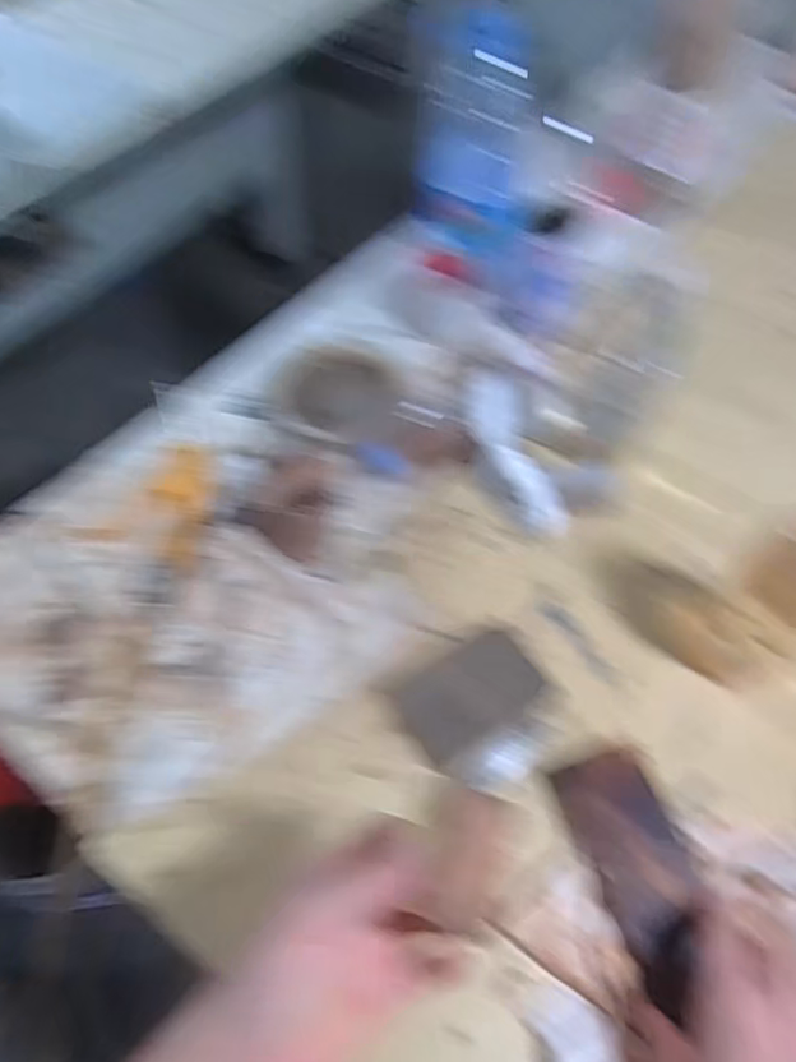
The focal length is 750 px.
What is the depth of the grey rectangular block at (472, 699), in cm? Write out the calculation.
Edge pixels: (407, 734), (530, 657)
Actual size ≈ 10.6 cm
Size in the image = √((530 - 407)² + (734 - 657)²) = 145 px
Depth = focal length · actual size / size in the image = 750 · 10.6 / 145 = 54.8 cm
